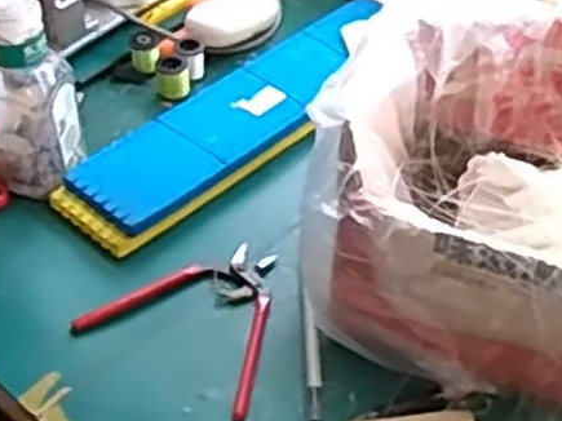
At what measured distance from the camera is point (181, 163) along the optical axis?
2.343 ft

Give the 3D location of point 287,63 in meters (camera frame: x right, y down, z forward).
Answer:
(0.005, -0.124, 0.808)

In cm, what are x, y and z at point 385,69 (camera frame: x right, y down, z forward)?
(6.2, -8.4, 56.3)

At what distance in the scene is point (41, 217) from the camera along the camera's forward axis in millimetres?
705

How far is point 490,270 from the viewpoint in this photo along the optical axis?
1.721 feet

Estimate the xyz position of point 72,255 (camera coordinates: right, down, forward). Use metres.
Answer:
(-0.150, 0.032, 0.681)

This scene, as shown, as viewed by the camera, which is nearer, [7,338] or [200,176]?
[7,338]

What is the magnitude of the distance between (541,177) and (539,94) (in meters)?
0.053

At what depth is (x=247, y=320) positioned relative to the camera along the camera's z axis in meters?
0.636

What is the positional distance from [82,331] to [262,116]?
0.234m

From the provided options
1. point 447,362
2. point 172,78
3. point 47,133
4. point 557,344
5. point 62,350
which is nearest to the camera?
point 557,344

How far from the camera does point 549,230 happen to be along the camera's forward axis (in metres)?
0.589

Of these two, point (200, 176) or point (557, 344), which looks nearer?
point (557, 344)

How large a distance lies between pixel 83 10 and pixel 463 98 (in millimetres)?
362

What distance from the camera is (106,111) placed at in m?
0.798

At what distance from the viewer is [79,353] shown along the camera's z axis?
61.0 centimetres

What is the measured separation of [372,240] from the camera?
1.753 feet

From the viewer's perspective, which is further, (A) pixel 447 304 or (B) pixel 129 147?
(B) pixel 129 147

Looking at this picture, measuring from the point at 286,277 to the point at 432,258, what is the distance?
0.155 metres

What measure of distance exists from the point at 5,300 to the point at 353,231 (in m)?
0.250

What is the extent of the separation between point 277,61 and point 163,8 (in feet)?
0.477

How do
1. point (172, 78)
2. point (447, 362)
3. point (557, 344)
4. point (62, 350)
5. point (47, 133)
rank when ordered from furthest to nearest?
point (172, 78)
point (47, 133)
point (62, 350)
point (447, 362)
point (557, 344)

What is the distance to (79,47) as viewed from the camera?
0.823 m
